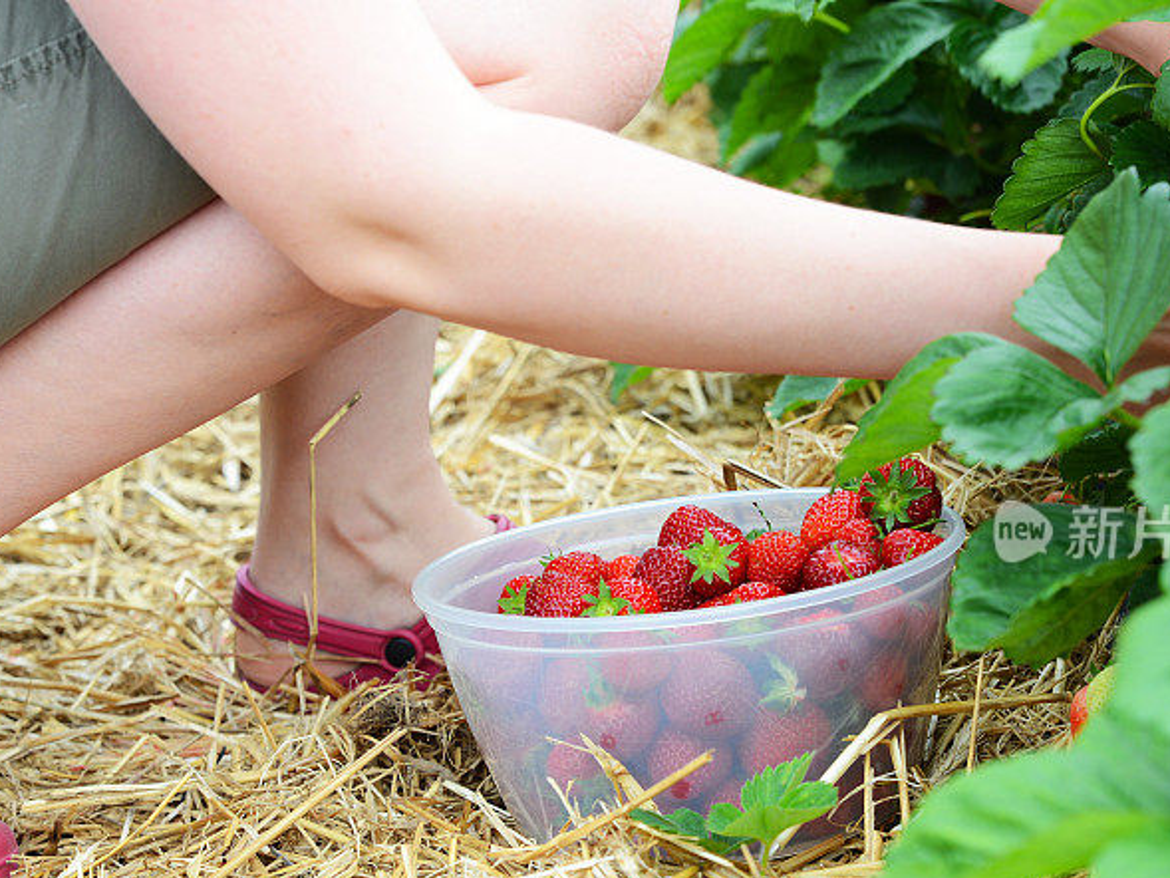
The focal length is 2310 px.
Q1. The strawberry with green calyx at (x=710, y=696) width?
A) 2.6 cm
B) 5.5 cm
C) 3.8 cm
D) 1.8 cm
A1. C

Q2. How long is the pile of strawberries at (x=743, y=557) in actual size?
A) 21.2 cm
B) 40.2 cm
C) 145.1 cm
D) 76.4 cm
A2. A

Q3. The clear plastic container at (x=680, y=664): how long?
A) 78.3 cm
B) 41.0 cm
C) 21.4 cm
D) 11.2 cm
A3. C

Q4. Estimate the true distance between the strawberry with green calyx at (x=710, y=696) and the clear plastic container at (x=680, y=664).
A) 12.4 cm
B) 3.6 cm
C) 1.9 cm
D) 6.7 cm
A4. C

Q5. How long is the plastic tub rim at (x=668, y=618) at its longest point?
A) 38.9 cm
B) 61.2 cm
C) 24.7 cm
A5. C

